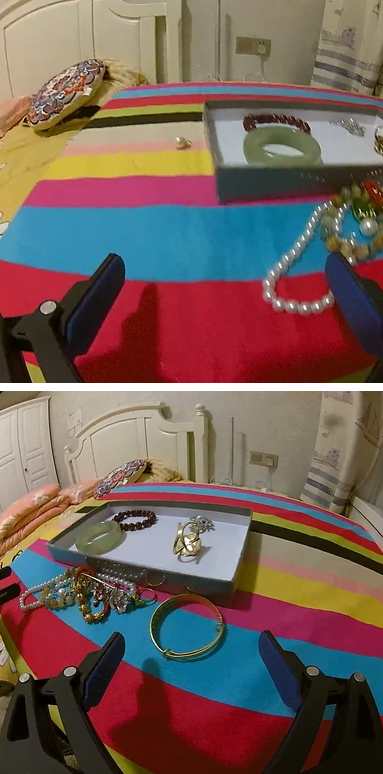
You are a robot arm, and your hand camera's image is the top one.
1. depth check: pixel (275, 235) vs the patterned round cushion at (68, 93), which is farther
The patterned round cushion at (68, 93).
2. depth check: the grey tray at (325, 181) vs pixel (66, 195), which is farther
Pixel (66, 195).
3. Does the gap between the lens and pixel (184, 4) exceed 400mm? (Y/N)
Y
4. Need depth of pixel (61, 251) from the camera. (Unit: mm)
158mm from the camera.
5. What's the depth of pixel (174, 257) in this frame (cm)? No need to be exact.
Maybe 15cm.
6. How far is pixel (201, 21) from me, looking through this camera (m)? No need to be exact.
Close to 0.96m.
